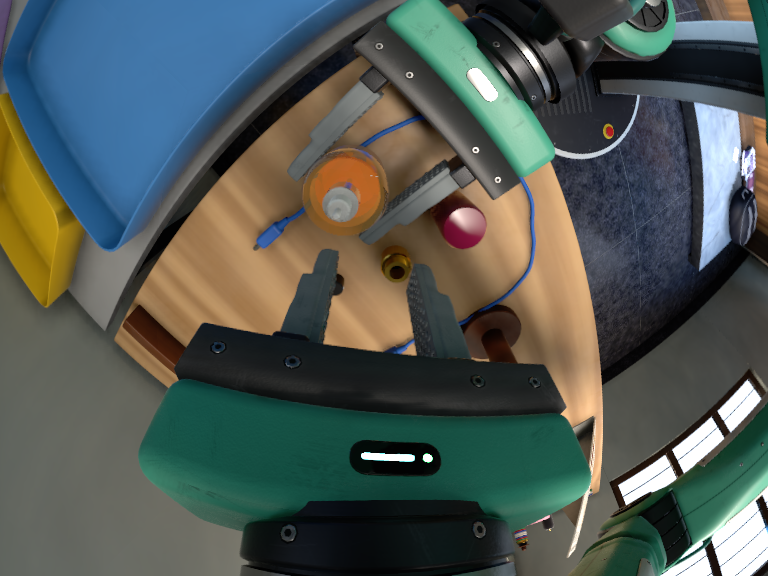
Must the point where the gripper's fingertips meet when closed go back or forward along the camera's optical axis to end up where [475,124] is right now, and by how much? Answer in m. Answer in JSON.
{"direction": "back", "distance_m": 0.041}

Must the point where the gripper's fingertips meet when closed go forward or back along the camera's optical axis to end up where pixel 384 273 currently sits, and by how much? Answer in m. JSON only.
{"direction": "forward", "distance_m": 0.086}

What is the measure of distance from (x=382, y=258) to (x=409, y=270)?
0.025 m

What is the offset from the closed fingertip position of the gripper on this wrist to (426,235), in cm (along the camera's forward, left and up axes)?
(8.5, -4.3, 3.7)

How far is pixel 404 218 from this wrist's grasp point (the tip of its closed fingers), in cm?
4.1

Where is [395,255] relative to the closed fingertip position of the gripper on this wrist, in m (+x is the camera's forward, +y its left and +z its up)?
(0.077, -0.015, 0.018)

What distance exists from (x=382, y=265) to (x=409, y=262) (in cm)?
2.3

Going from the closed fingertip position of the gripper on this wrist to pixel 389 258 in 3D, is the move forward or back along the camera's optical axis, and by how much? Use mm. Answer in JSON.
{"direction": "forward", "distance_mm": 78}

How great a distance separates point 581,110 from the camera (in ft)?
1.906

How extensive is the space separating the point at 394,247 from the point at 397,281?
3.0 centimetres

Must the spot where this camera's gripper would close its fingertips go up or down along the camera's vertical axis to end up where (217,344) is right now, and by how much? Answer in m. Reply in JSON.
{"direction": "down", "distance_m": 0.024}

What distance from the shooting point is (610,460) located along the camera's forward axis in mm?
1190

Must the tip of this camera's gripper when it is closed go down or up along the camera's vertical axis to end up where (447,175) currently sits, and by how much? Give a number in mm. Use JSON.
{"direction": "up", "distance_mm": 55}

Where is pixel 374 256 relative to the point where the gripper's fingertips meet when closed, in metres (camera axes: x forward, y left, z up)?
(0.095, 0.003, 0.019)

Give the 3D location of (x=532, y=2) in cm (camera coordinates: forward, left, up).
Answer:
(7.3, -6.8, 13.0)

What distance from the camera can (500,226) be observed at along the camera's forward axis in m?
0.246

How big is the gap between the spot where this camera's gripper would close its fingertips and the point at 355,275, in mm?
107

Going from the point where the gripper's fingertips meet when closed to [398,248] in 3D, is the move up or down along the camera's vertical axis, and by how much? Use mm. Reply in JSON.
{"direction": "up", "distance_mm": 25}

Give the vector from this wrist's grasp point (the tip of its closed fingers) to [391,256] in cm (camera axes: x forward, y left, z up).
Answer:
(7.7, -1.2, 1.7)

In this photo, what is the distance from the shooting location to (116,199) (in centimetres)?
20.5
